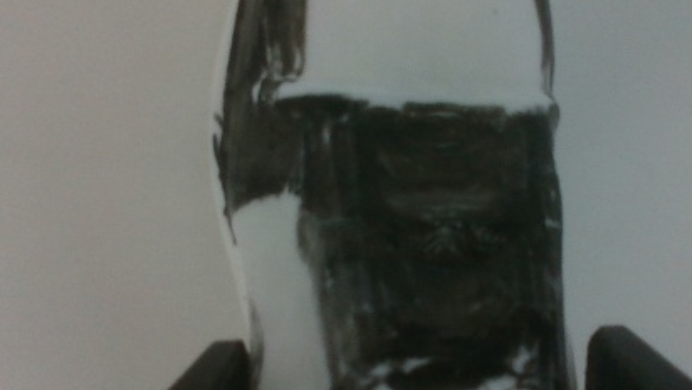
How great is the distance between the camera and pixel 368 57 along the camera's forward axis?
3.67 inches

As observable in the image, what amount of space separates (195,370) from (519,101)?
0.183ft

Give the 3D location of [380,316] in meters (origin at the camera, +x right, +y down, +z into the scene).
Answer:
(0.004, 0.014, 0.085)

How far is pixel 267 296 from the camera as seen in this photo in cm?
9.3

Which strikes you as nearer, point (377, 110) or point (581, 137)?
point (377, 110)

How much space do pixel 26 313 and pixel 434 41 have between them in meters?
0.09

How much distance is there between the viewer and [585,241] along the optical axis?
0.17 m

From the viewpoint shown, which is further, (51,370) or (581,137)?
(581,137)

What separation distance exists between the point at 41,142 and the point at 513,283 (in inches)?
3.66

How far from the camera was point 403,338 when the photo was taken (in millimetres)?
84

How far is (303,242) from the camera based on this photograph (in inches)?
3.52

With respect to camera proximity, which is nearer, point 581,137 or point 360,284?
point 360,284

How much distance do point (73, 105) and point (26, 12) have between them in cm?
1.8

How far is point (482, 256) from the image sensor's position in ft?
0.29

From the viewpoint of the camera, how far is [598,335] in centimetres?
11.6

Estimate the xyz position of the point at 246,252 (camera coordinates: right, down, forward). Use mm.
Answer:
(-12, 7, 97)

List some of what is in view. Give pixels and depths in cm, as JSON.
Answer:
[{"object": "shoe", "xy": [403, 150], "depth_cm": 9.0}]

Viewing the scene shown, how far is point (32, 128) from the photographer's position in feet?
0.47
